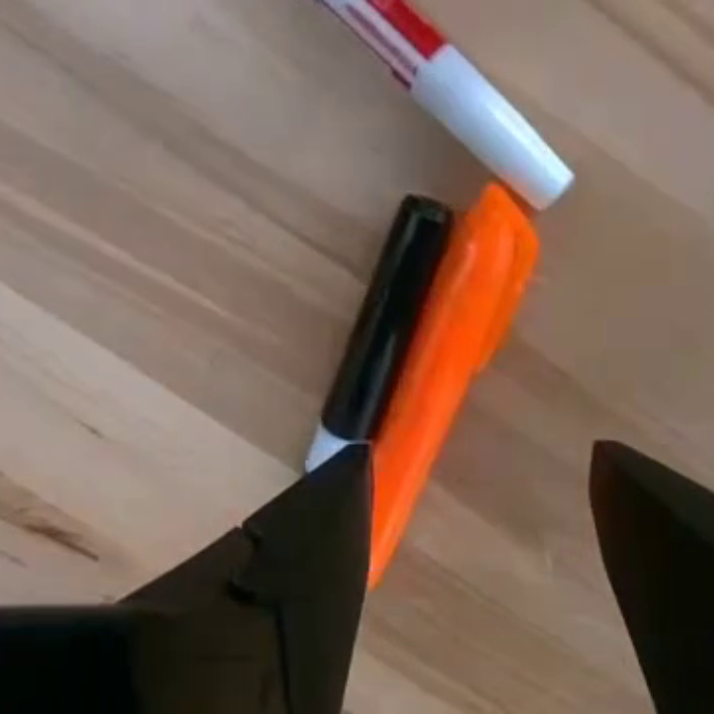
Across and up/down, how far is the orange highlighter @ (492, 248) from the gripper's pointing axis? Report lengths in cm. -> right by 0.1 / up by 3.4
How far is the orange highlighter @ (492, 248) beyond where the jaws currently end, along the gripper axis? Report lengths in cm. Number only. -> 1.5
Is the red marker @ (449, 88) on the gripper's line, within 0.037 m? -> No
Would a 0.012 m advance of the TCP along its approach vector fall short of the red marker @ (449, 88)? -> Yes
